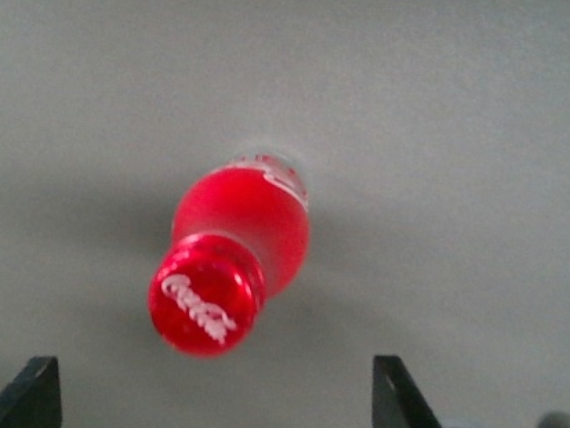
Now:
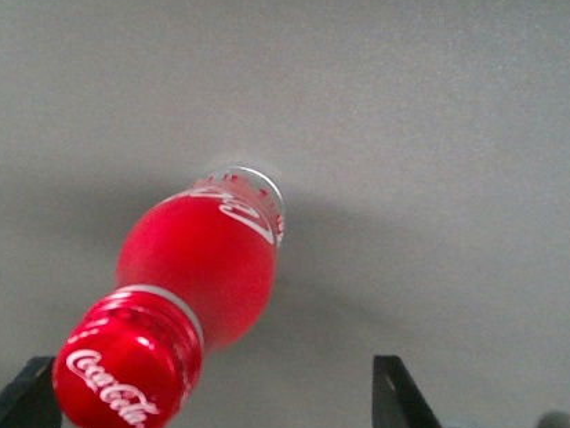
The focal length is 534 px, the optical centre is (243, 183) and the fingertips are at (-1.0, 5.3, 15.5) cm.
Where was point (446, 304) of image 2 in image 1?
[450, 295]
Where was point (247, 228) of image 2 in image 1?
[288, 195]
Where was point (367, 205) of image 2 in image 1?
[384, 186]
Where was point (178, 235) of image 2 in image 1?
[235, 195]
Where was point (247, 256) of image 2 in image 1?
[290, 217]
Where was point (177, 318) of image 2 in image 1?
[247, 255]
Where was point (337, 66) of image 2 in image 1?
[357, 58]
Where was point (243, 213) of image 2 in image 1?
[283, 182]
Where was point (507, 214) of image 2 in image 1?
[513, 196]
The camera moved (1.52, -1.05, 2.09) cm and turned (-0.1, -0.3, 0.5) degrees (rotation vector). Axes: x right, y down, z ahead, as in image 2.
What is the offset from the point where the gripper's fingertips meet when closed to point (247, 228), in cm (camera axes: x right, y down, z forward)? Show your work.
In image 1: (288, 195)
Lens distortion: small
Corrected for the turn = (288, 195) rotated by (0.1, 0.3, -0.5) degrees = (291, 194)
Disparity in x = 291 - 247 = 44 px
Pixels from centre = 291 - 243 = 48 px
Depth = (focal length × move right - pixels from centre × move ahead) / disparity = (534 × 1.52 - 48 × 2.09) / 44 = (811.68 - 100.32) / 44 = 711.36 / 44 = 16.2 cm
Right of the camera = (x - centre x) × depth / focal length = (247 - 243) × 16.2 / 534 = 0.1 cm
Down from the camera = (y - centre y) × depth / focal length = (228 - 183) × 16.2 / 534 = 1.4 cm
From the fingertips = (right, down, depth) - fingertips = (0.1, 1.4, 16.2) - (-1.0, 5.3, 15.5) = (1.1, -3.9, 0.7) cm
Would closing now pinch that exact spot? no
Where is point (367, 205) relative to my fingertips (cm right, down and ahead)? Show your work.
In image 1: (384, 186)
Lens distortion: small
Corrected for the turn = (384, 186) rotated by (0.1, 0.3, -0.5) degrees = (387, 184)
Disparity in y = 184 - 205 = -21 px
Pixels from centre = 184 - 183 = 1 px
Depth = (focal length × move down - pixels from centre × move ahead) / disparity = (534 × (-1.05) - 1 × 2.09) / (-21) = (-560.7 - 2.09) / (-21) = -562.79 / (-21) = 26.8 cm
Right of the camera = (x - centre x) × depth / focal length = (367 - 243) × 26.8 / 534 = 6.2 cm
Down from the camera = (y - centre y) × depth / focal length = (205 - 183) × 26.8 / 534 = 1.1 cm
From the fingertips = (right, down, depth) - fingertips = (6.2, 1.1, 26.8) - (-1.0, 5.3, 15.5) = (7.2, -4.2, 11.3) cm
Would closing now pinch that exact spot? no
